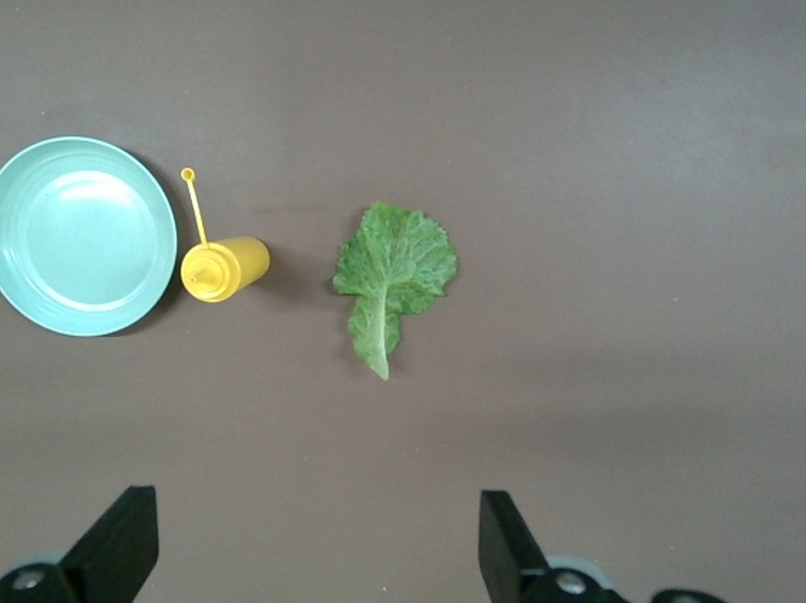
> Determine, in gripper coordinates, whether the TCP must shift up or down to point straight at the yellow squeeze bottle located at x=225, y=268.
Move the gripper up.
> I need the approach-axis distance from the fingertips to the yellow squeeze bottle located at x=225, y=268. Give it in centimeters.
About 27.0 centimeters along the axis.
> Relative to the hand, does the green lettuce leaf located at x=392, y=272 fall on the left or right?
Confirmed: right.
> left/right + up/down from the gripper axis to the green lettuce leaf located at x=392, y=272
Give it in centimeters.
The gripper should go 4.7 centimeters to the right and 4.4 centimeters up.
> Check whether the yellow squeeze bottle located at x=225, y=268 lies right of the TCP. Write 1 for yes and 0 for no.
0
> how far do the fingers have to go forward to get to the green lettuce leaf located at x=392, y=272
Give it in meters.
About 0.396 meters, forward only.
